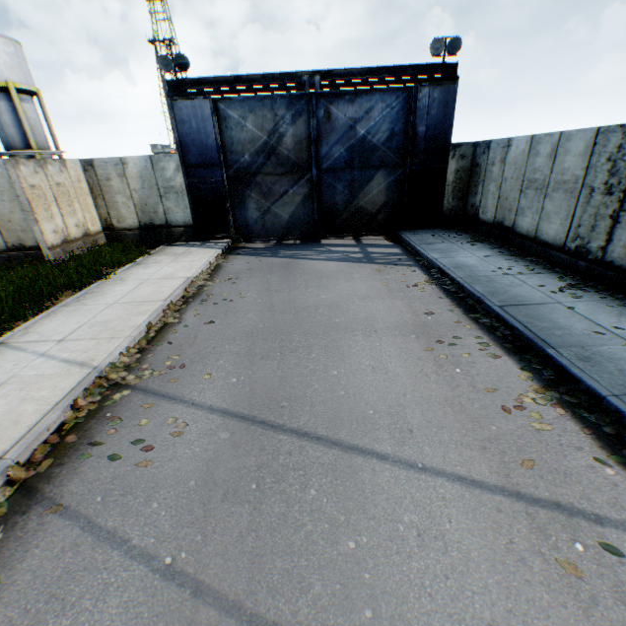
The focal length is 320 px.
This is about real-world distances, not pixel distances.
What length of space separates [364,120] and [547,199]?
289 inches

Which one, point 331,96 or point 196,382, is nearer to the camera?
point 196,382

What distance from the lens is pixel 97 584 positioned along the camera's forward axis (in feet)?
9.07

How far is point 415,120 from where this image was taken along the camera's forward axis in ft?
41.2

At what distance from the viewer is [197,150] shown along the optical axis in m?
12.9

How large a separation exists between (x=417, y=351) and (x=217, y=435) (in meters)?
3.70

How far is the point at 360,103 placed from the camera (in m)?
12.4

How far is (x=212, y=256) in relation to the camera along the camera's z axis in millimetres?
11894

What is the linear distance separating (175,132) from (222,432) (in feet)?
42.3

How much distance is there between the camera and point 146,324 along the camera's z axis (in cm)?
693

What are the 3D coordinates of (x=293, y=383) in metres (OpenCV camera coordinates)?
(-0.32, 1.16, 5.14)

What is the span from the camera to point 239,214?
46.4ft

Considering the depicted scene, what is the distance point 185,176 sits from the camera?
13334 millimetres

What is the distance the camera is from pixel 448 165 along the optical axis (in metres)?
13.3

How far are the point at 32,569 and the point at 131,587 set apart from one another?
102 cm

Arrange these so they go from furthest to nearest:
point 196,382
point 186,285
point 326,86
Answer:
point 326,86 > point 186,285 > point 196,382

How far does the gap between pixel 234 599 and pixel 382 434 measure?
230 cm

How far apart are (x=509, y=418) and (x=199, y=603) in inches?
160

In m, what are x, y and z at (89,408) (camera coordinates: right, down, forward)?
(-3.44, 1.47, 4.84)

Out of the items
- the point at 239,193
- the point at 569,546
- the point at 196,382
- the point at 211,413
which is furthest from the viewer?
the point at 239,193

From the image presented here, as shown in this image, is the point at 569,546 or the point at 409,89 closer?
the point at 569,546

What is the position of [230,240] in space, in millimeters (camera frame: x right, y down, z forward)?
(-3797, -3335, 14427)

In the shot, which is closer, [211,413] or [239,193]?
[211,413]
